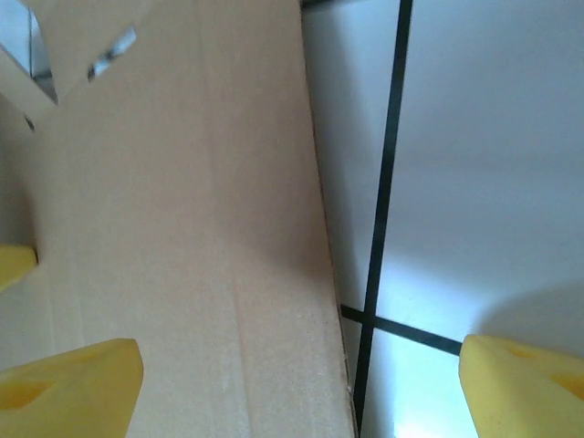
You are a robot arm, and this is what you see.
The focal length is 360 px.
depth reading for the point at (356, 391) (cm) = 11.6
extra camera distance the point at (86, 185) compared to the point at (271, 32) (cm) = 9.6
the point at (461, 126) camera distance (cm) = 9.4
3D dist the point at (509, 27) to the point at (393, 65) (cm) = 2.9
